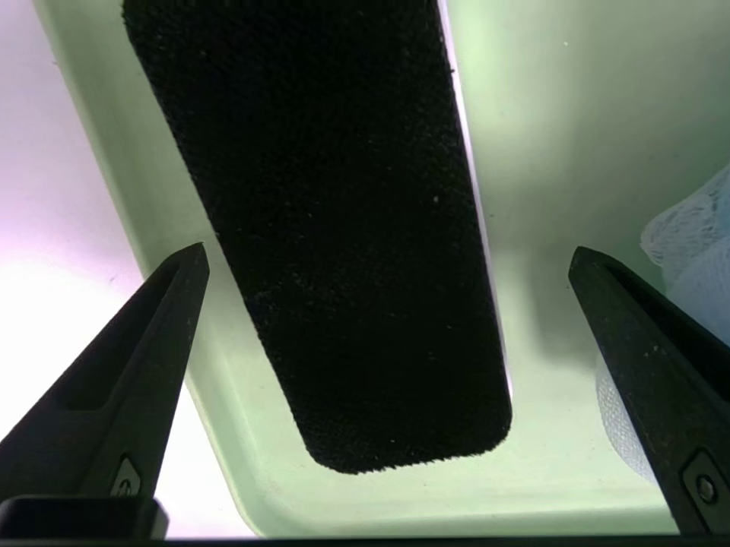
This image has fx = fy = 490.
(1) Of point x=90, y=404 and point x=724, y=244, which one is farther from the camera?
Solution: Point x=724, y=244.
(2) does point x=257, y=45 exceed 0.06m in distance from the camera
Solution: Yep.
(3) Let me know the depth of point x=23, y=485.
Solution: About 0.061m.
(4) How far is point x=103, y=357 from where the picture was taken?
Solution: About 0.082m.
